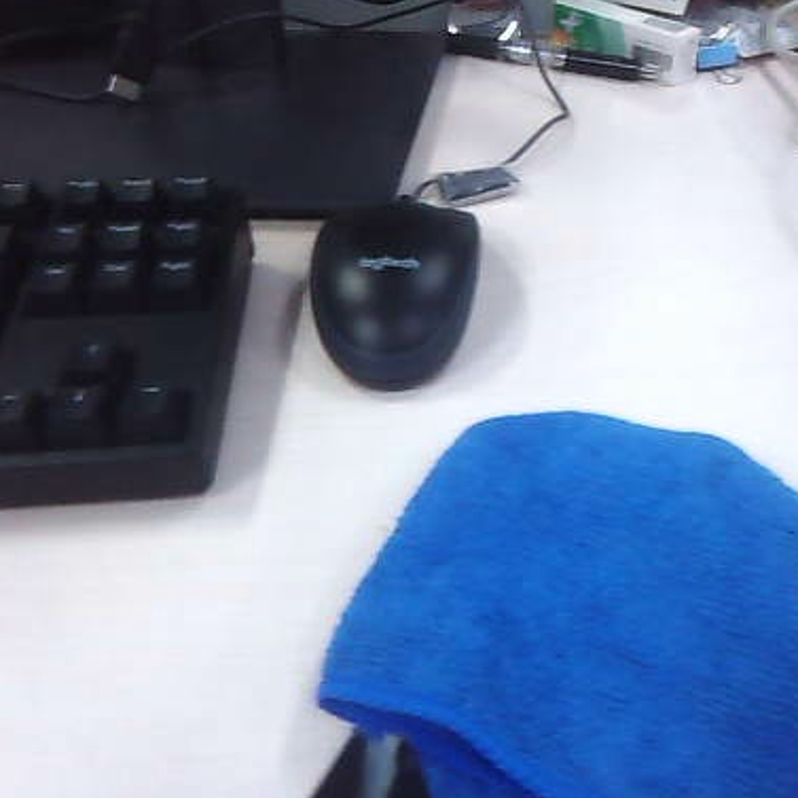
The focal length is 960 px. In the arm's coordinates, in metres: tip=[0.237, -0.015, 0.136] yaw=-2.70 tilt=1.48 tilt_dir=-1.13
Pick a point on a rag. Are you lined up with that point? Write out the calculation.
Rag: pixel (731, 640)
Where the gripper would land if lowered vertically: below the picture
Gap right in the picture ~ 0.065 m
Gap up in the picture ~ 0.090 m
Picture right, in the arm's axes = (cos(yaw), sin(yaw)) = (cos(-2.70), sin(-2.70)) = (-0.904, -0.427)
Picture up, in the arm's axes = (-sin(yaw), cos(yaw)) = (0.427, -0.904)
Move = gap right * picture right + gap up * picture up = 0.065 * (-0.904, -0.427) + 0.090 * (0.427, -0.904) = (-0.020, -0.109) m
New position = tip + move = (0.237, -0.015) + (-0.020, -0.109) = (0.217, -0.124) m
Distance to move = sqrt((-0.020)**2 + (-0.109)**2) = 0.111 m
Lined up (within 0.02 m)? 0.111 >= 0.02, so no
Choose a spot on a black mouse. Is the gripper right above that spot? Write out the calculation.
Black mouse: pixel (394, 288)
Where the gripper would land if lowered vertically: below the picture
Gap right in the picture ~ -0.021 m
Gap up in the picture ~ 0.220 m
Picture right, in the arm's axes = (cos(yaw), sin(yaw)) = (cos(-2.70), sin(-2.70)) = (-0.904, -0.427)
Picture up, in the arm's axes = (-sin(yaw), cos(yaw)) = (0.427, -0.904)
Move = gap right * picture right + gap up * picture up = -0.021 * (-0.904, -0.427) + 0.220 * (0.427, -0.904) = (0.113, -0.190) m
New position = tip + move = (0.237, -0.015) + (0.113, -0.190) = (0.350, -0.205) m
Distance to move = sqrt(0.113**2 + (-0.190)**2) = 0.221 m
Lined up (within 0.02 m)? 0.221 >= 0.02, so no
